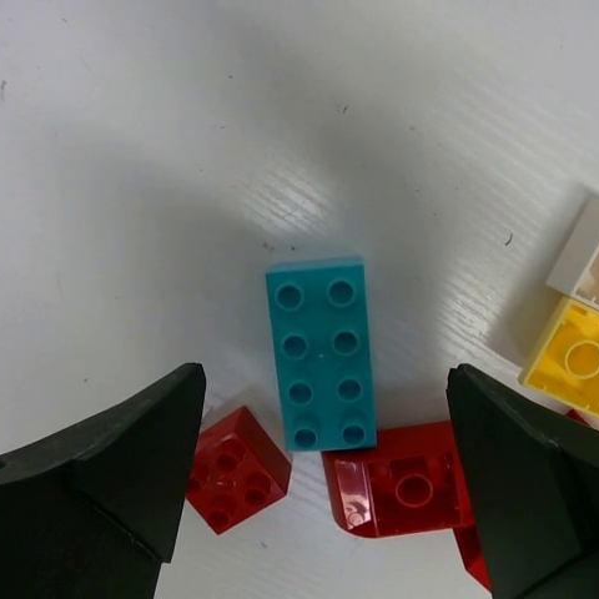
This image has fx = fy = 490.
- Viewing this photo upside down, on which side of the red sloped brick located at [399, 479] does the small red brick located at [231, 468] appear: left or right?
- Right.
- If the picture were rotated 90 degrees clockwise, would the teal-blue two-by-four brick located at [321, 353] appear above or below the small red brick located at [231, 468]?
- Below.
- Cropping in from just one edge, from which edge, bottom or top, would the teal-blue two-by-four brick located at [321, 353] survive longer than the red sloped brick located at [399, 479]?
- Bottom.
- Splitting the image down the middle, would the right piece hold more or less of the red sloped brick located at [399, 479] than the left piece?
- More.
